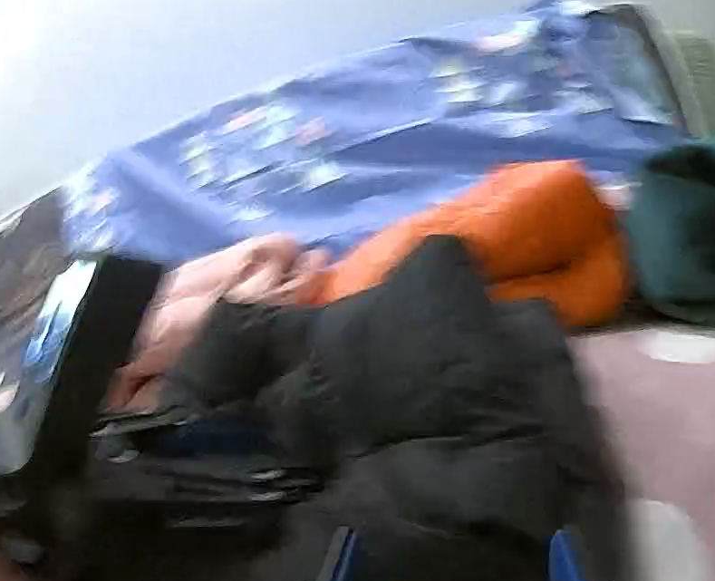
<question>In terms of depth, which comes first from the camera: point 226,550 or point 227,94?</question>
<answer>point 226,550</answer>
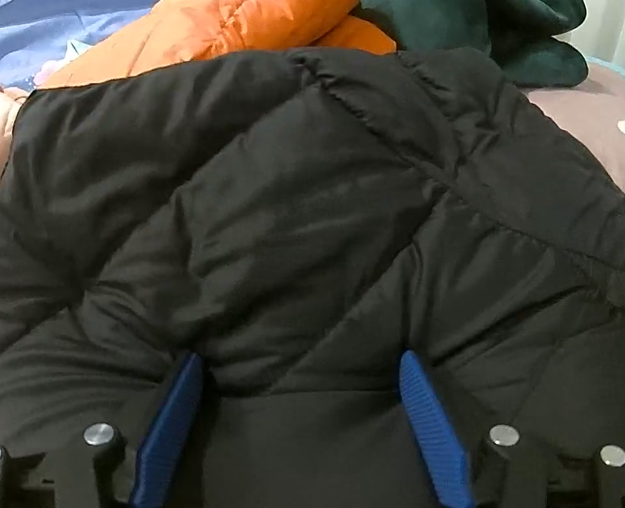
<question>In terms of depth, which comes first from the camera: point 166,60 or point 17,322?</question>
<answer>point 17,322</answer>
